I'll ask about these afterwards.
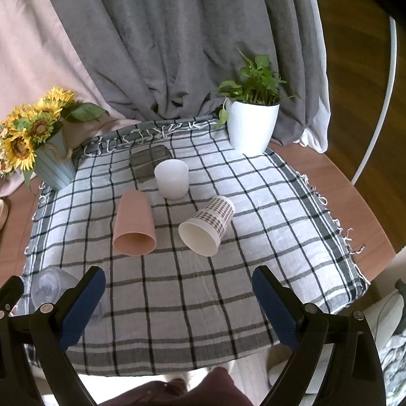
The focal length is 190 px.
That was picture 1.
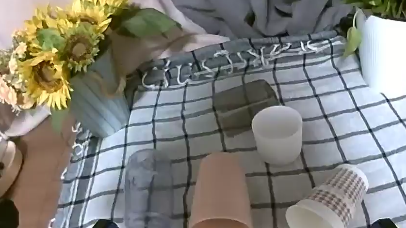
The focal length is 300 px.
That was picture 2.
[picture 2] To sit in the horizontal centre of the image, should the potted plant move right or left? left
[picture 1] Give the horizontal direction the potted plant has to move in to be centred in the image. right
